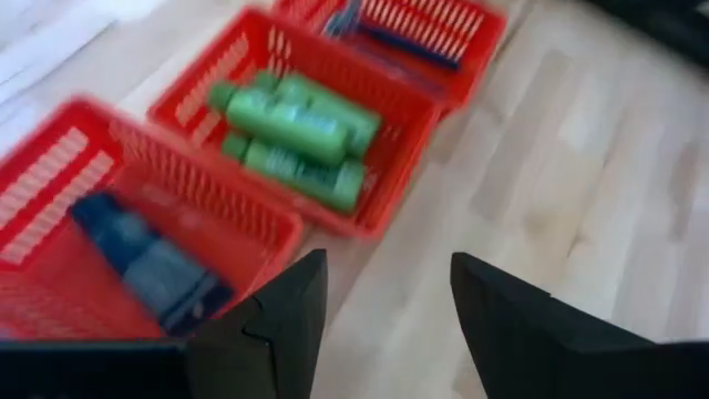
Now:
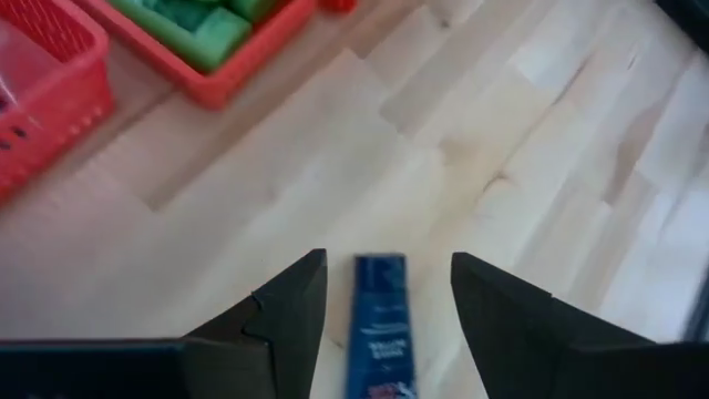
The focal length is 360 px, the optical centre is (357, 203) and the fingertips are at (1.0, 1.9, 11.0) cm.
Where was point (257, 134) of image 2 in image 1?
[382, 250]
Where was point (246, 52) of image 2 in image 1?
[382, 199]
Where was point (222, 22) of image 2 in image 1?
[349, 172]
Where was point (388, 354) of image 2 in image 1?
out of view
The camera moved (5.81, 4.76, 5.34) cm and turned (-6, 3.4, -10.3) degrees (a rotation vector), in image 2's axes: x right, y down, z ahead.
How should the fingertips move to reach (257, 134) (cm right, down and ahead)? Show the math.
In image 1: (382, 250)
Lens distortion: small
Without the rotation = (382, 250) rotated by (6, -3.4, 10.3) degrees = (355, 214)
Shift in x = 355 - 257 = 98 px
Pixels from centre = 355 - 357 = -2 px
Depth = (focal length * move right - pixels from centre * move ahead) / shift = (360 * 5.81 - (-2) * 5.34) / 98 = (2091.6 - (-10.68)) / 98 = 2102.28 / 98 = 21.5 cm
Right of the camera = (x - centre x) * depth / focal length = (257 - 357) * 21.5 / 360 = -6.0 cm
Down from the camera = (y - centre y) * depth / focal length = (134 - 203) * 21.5 / 360 = -4.1 cm
Offset = (right, down, depth) - fingertips = (-6.0, -4.1, 21.5) - (1.0, 1.9, 11.0) = (-7.0, -6.0, 10.5) cm
If I closed now, would that point be between the fingertips? no
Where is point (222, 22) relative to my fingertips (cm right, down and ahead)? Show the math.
In image 1: (349, 172)
Lens distortion: small
Without the rotation = (349, 172) rotated by (6, -3.4, 10.3) degrees = (337, 131)
Shift in x = 337 - 222 = 115 px
Pixels from centre = 337 - 357 = -20 px
Depth = (focal length * move right - pixels from centre * move ahead) / shift = (360 * 5.81 - (-20) * 5.34) / 115 = (2091.6 - (-106.8)) / 115 = 2198.4 / 115 = 19.1 cm
Right of the camera ≈ -7.3 cm
Down from the camera ≈ -9.7 cm
Offset = (right, down, depth) - fingertips = (-7.3, -9.7, 19.1) - (1.0, 1.9, 11.0) = (-8.3, -11.6, 8.1) cm
If I closed now, would that point be between the fingertips? no
